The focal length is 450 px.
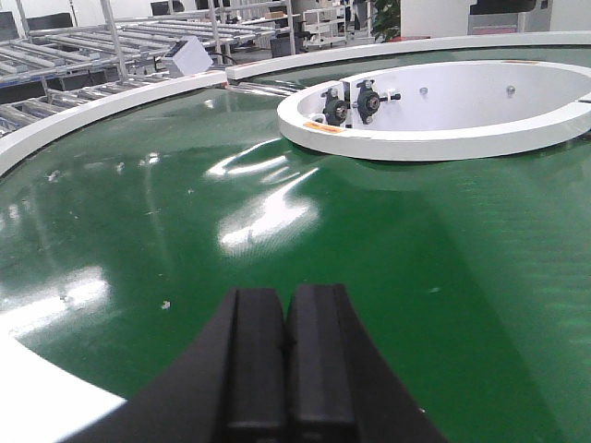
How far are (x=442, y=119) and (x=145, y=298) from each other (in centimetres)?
92.9

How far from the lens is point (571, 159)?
0.586 meters

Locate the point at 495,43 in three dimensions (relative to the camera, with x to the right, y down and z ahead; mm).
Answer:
(671, -509, 1480)

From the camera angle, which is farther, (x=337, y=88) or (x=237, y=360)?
(x=337, y=88)

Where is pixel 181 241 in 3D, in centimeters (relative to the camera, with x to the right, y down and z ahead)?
(-11.6, 4.4, 49.6)

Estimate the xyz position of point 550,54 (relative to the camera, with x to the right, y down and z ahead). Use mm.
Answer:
(732, -408, 1276)

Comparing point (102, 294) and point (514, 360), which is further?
point (102, 294)

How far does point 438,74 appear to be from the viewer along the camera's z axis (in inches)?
43.49

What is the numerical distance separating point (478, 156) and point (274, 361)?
586 millimetres

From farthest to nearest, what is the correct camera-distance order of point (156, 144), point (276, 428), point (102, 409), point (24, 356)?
1. point (156, 144)
2. point (24, 356)
3. point (102, 409)
4. point (276, 428)

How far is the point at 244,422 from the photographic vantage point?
0.079 m

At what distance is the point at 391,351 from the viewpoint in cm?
31.6

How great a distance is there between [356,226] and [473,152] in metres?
0.233

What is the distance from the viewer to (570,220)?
1.476 ft

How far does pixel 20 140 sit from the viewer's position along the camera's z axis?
84.8 cm

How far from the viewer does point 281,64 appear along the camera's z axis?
1.517 m

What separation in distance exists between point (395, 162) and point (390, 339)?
35.7 centimetres

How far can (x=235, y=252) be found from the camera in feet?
1.517

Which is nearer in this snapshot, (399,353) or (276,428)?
(276,428)

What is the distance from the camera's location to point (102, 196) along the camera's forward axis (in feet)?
2.117

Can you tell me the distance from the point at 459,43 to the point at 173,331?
58.64 inches

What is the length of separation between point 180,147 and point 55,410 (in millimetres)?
626

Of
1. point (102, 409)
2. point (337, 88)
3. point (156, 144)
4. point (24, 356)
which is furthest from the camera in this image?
point (337, 88)
